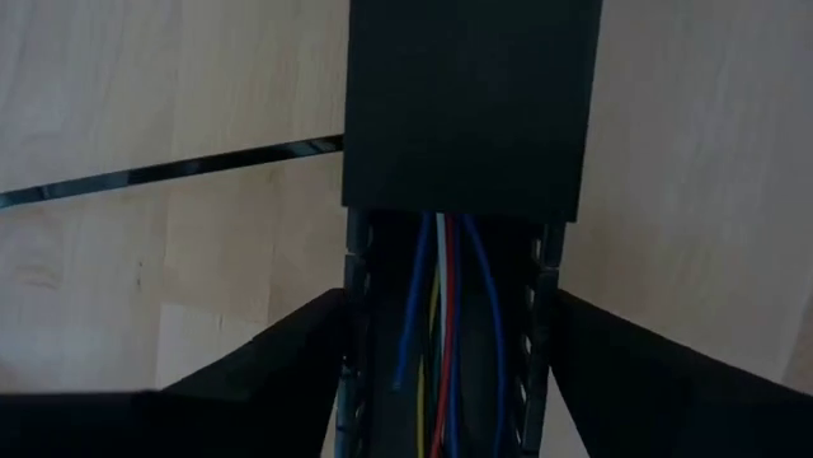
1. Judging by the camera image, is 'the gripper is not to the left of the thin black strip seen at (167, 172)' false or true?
True.
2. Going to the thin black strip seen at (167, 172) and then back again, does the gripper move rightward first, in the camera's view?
No.
